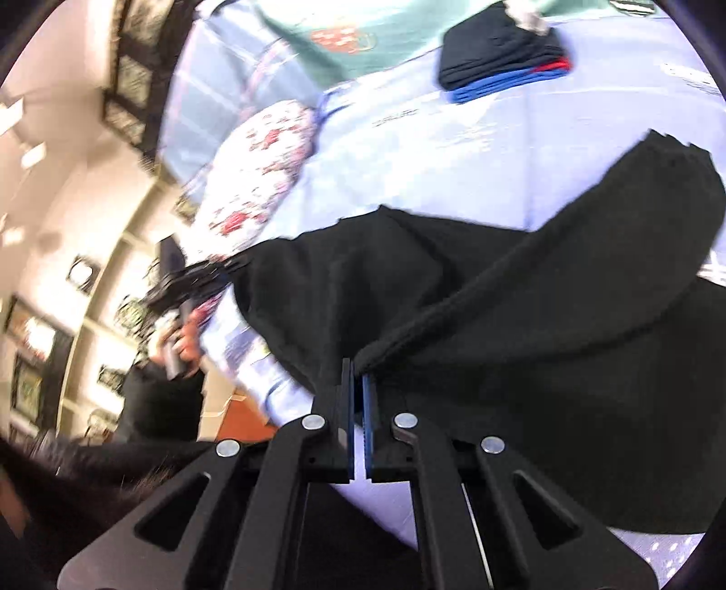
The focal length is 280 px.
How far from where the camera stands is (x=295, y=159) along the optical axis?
0.713 metres

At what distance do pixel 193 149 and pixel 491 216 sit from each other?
5.186 feet

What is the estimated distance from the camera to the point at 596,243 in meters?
0.156

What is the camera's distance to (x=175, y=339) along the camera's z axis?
361 millimetres

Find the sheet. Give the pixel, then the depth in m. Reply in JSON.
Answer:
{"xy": [461, 159], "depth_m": 0.335}

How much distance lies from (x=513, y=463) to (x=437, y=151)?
1.399ft

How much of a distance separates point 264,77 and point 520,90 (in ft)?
2.684

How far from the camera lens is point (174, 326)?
366 millimetres

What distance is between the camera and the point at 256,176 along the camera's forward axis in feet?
2.247

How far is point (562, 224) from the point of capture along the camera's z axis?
17.6 centimetres

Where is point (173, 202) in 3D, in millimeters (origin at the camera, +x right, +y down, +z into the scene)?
(-1706, -856, 2040)

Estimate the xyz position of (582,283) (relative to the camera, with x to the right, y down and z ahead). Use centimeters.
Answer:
(16.0, -0.9, 15.3)

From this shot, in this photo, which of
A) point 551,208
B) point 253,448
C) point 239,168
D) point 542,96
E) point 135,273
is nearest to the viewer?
point 253,448

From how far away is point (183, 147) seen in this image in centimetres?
118.2

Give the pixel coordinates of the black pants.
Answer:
(522, 318)

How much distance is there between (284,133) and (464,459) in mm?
845

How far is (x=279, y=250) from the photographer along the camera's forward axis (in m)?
0.426

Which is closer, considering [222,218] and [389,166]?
[389,166]

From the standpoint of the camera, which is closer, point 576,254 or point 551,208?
point 576,254
